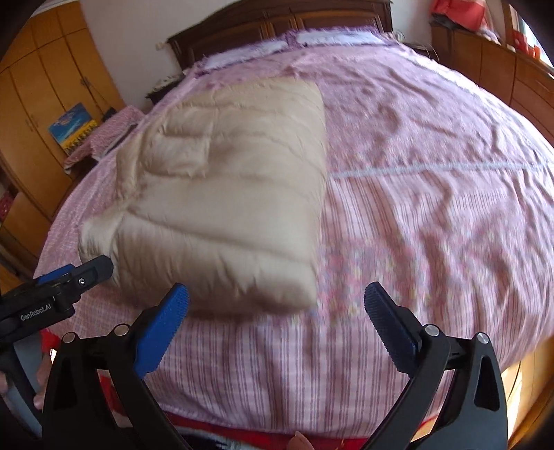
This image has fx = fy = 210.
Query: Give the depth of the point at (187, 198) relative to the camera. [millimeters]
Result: about 141 millimeters
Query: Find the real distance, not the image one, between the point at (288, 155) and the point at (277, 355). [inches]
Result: about 6.2 inches
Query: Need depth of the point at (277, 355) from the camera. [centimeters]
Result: about 14.7 centimeters
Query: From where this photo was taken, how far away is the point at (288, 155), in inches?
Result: about 6.3 inches
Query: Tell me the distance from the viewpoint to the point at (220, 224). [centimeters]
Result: about 12.7 centimeters
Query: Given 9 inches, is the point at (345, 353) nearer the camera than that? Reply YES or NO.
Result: YES
